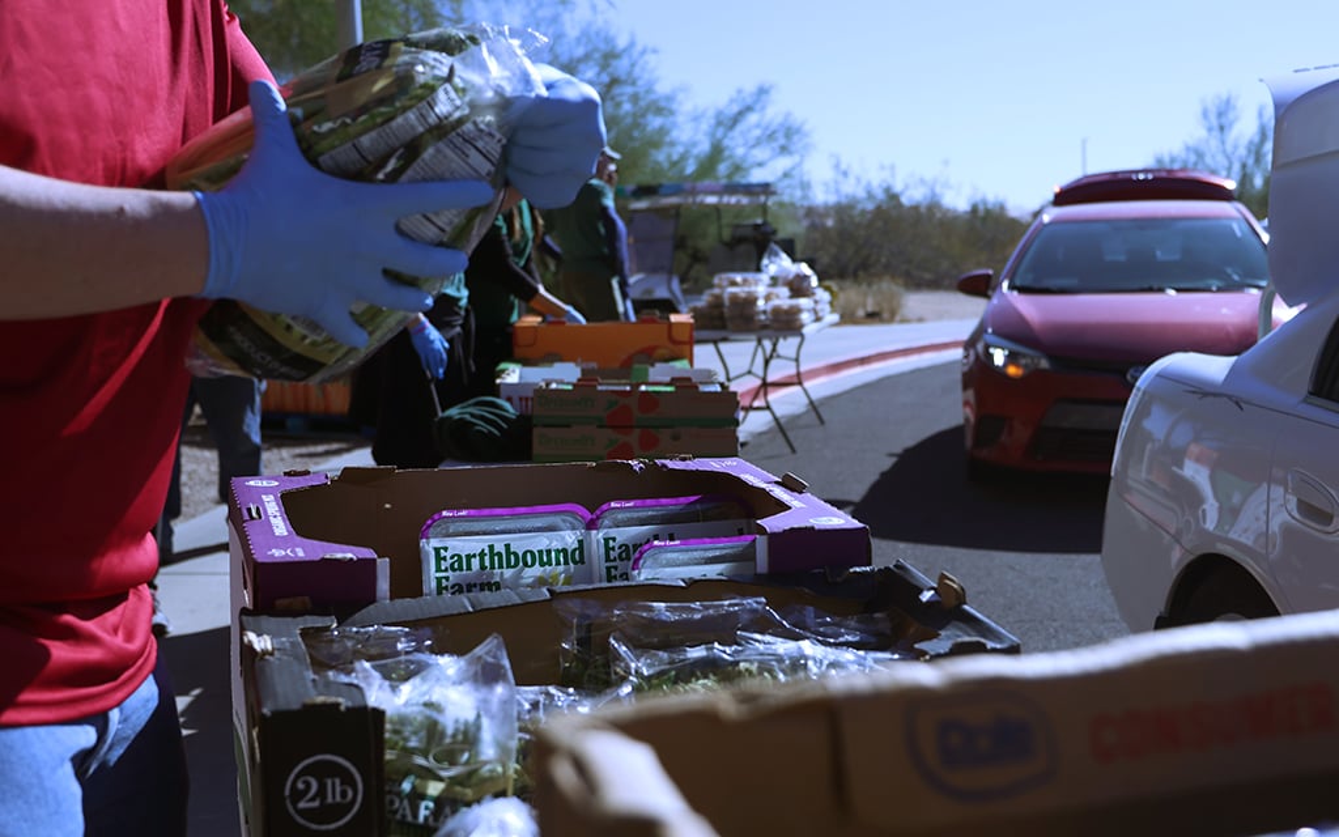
The camera depth at the cardboard tray at (x=390, y=515) is 194 centimetres.
In the depth comparison of the plastic produce bag at (x=372, y=144) and point (x=1122, y=671), the closer one is point (x=1122, y=671).
The z-distance from the camera to the blue latex glove at (x=321, y=232) is 142 centimetres.
